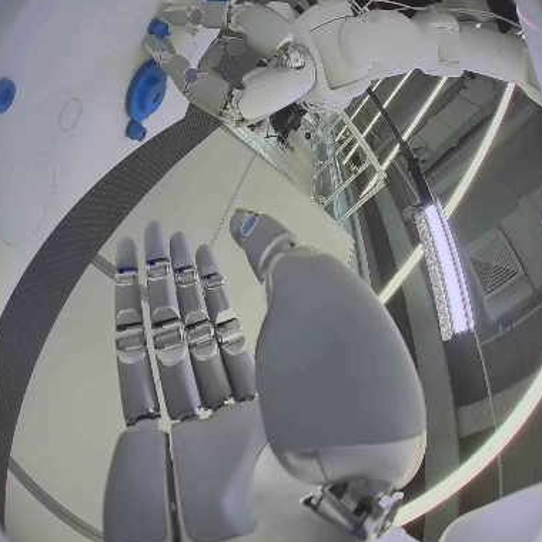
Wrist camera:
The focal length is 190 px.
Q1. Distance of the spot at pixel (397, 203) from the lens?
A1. 2147 millimeters

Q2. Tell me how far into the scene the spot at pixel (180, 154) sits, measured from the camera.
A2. 420 millimeters

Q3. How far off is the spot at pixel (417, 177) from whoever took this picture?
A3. 544 millimeters

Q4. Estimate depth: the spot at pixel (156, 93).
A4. 151 millimeters

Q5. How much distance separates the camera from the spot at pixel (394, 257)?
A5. 2047 millimeters

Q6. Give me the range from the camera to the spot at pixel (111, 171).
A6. 184 millimeters

